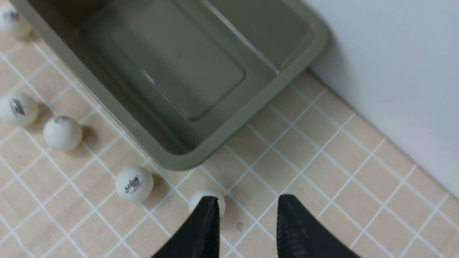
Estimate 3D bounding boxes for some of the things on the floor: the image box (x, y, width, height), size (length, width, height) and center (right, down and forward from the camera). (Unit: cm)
- white ping pong ball: [115, 167, 38, 35], [3.6, 3.6, 3.8], [-10.2, 6.3, 36.1] cm
- white ping pong ball: [43, 116, 39, 34], [3.6, 3.3, 3.8], [-18.6, 0.9, 37.8] cm

